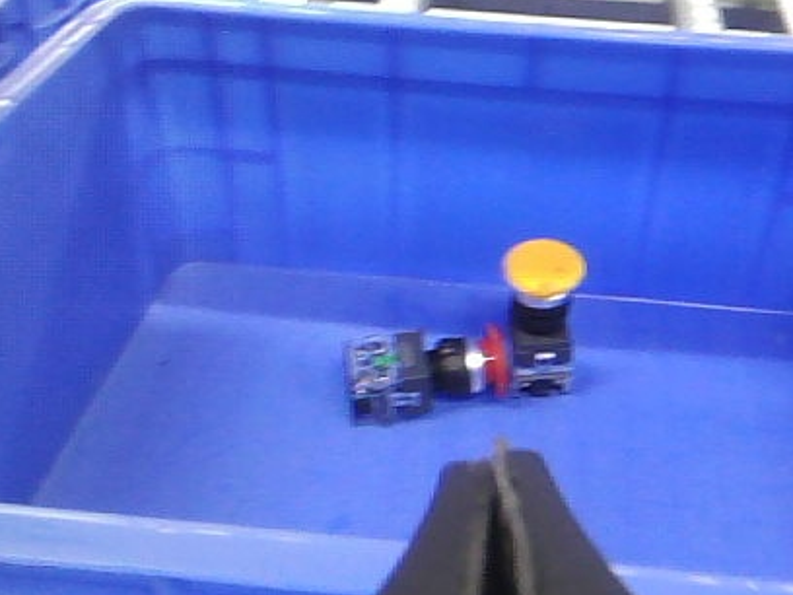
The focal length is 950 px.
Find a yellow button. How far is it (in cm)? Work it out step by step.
Position in the image: (545, 269)
Edge pixels: (504, 268), (584, 268)
Apparent size = 584 - 504 = 80 px
True size ≈ 3.7 cm
Depth = focal length · true size / apparent size = 950 · 3.7 / 80 = 43.9 cm
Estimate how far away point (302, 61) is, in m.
0.47
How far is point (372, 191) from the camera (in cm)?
51.4
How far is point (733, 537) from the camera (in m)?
0.41
